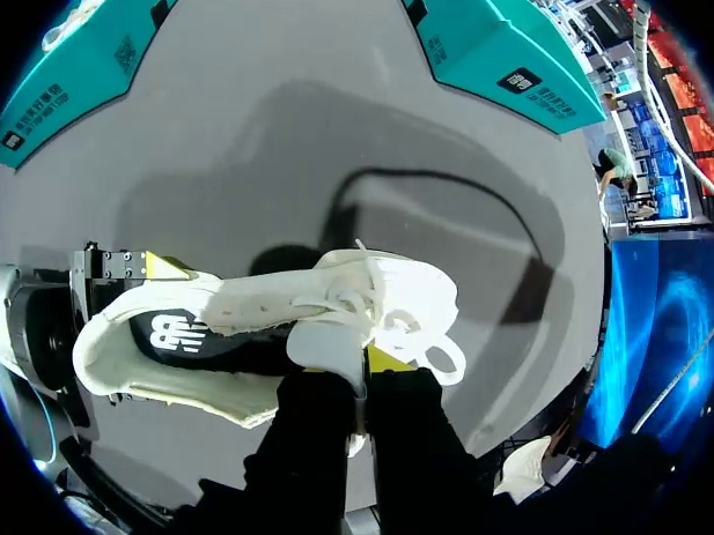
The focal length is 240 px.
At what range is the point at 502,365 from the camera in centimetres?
29.6

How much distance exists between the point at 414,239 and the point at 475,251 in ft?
0.280

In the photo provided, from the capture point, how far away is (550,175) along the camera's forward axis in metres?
0.324

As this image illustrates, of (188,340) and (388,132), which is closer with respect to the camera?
(188,340)

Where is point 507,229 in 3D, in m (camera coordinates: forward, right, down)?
(0.284, 0.203, -0.050)

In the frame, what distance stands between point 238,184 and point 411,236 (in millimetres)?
172

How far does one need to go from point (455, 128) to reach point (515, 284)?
226 mm

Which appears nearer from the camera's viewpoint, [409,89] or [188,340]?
[188,340]

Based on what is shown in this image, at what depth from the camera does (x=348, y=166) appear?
21.9cm

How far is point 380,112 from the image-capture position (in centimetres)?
22.6

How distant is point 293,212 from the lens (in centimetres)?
20.7

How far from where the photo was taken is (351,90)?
0.706 feet

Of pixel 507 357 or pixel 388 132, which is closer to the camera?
pixel 388 132

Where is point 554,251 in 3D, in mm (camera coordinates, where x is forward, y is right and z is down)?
(329, 348, -25)

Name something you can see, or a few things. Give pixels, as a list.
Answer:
- laces (405, 327)

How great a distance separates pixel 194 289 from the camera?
0.141 m

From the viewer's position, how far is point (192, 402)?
10.9 cm
